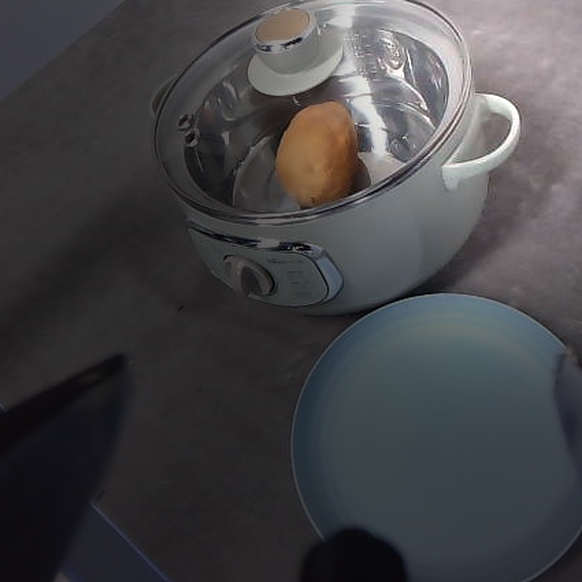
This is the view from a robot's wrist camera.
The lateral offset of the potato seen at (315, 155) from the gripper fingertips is 0.8 inches to the left.
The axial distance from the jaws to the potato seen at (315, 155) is 13.7 inches.
